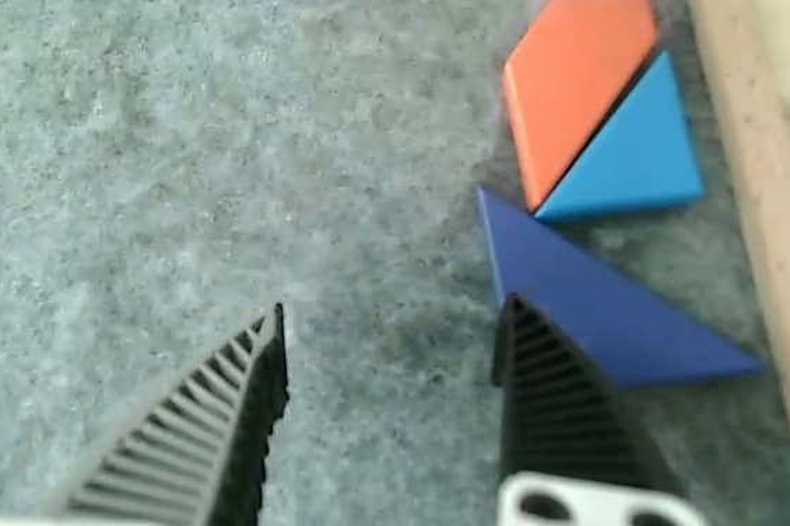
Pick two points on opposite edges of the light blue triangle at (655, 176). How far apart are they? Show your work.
Real span ~ 2.4 cm
Opposite edges: (597, 132), (688, 201)
Span in the image = sqrt((688 - 597)**2 + (201 - 132)**2) = 114 px
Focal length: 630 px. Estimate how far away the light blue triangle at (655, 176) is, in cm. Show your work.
Distance = focal length * real span / span in the image = 630 * 2.4 / 114 = 13.3 cm
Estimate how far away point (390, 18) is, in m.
0.17
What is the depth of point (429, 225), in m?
0.15
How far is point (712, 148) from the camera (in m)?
0.14
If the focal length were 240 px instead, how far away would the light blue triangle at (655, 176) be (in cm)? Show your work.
Distance = focal length * real span / span in the image = 240 * 2.4 / 114 = 5.1 cm
